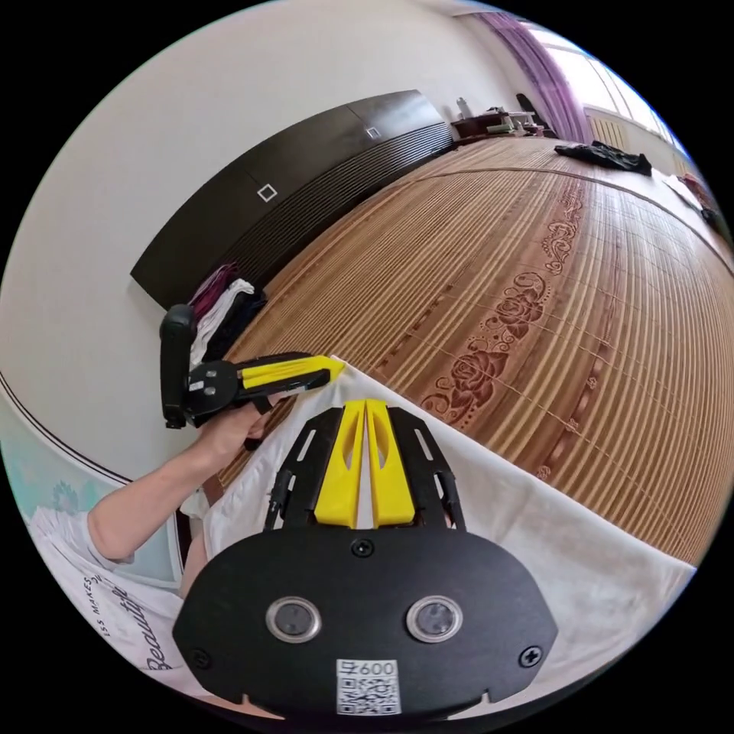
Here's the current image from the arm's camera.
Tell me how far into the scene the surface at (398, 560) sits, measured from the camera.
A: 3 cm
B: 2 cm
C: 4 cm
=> C
